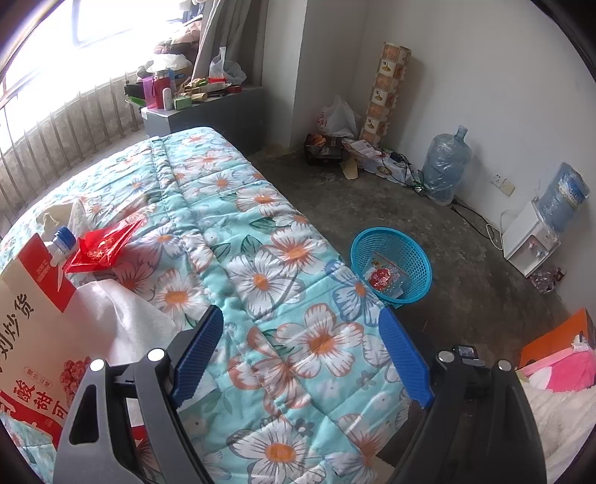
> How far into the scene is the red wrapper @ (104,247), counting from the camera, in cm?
16.7
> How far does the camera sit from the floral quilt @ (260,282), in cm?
21.4
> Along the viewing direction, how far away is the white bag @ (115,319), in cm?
13.8
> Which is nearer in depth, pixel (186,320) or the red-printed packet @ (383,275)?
pixel (186,320)
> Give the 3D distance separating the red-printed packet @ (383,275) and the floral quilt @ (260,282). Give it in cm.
53.9
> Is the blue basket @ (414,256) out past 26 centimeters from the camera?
yes
